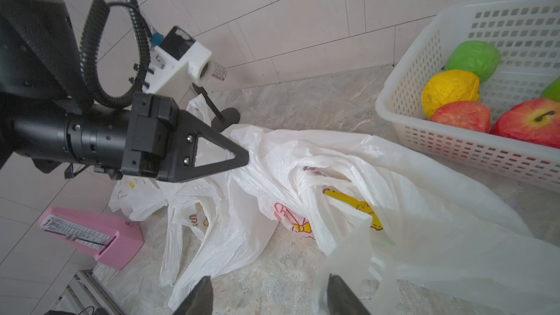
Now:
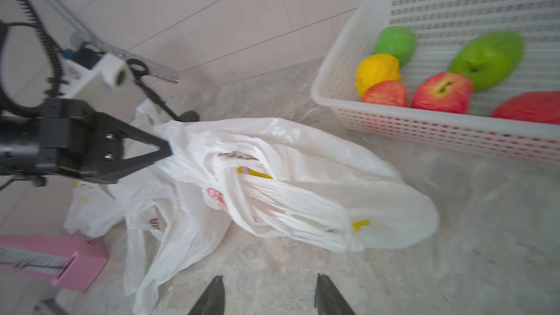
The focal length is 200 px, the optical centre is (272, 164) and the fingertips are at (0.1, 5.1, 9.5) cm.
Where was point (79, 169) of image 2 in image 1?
[156, 171]
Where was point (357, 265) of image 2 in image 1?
[413, 298]
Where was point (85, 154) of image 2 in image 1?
[164, 156]
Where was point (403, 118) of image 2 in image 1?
[487, 146]
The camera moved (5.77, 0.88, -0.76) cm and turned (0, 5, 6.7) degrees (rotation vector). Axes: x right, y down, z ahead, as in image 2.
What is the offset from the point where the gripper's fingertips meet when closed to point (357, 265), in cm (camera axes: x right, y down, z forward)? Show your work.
Match in image 1: (413, 298)
Lens distortion: small
With the camera's turn undone = (413, 298) rotated by (0, -5, -6.7) degrees = (402, 275)
Parallax in x = 402 − 357 = 45 px
Pixels from centre = 402 − 272 = 130 px
Depth = (focal length × move right − pixels from centre × move ahead) ÷ parallax = (200 × 5.77 − 130 × (-0.76)) ÷ 45 = (1154 − (-98.8)) ÷ 45 = 1252.8 ÷ 45 = 27.8 cm
Right of the camera ≈ 11.9 cm
Down from the camera ≈ 13.1 cm
Offset = (right, down, depth) − fingertips = (11.9, 13.1, 27.8) − (0.1, 5.1, 9.5) = (11.8, 8.0, 18.3) cm
Between the fingers? no
